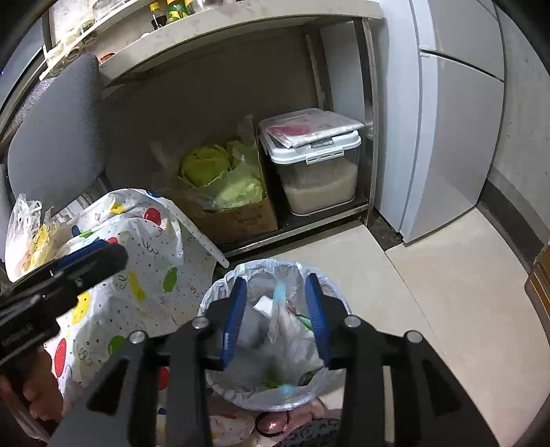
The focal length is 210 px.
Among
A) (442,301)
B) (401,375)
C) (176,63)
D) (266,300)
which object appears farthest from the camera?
(176,63)

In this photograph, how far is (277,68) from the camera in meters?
0.634

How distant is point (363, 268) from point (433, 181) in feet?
1.122

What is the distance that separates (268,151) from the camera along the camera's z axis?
1.821ft

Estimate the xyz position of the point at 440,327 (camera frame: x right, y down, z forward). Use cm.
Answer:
(47.3, 27.2, 42.2)

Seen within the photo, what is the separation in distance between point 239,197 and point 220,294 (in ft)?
0.951

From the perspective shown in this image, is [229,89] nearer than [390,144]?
No

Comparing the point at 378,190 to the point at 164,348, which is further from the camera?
the point at 378,190

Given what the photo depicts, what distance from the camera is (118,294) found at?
19.8 centimetres

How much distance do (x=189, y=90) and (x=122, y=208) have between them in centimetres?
56.8

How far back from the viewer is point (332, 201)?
0.656m

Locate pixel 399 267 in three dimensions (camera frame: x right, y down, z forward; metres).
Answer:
(0.402, 0.113, 0.590)

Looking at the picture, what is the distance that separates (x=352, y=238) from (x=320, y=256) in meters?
0.136

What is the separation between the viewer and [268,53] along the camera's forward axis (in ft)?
1.917

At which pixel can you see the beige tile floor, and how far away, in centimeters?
(447, 292), 47.8 centimeters

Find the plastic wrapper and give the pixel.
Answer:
(288, 337)

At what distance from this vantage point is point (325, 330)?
7.6cm

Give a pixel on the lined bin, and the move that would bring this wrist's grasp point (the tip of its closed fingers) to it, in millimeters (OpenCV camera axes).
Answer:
(220, 292), offset (-101, 75, 243)

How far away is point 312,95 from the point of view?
2.404 ft

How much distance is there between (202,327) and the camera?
0.073 metres
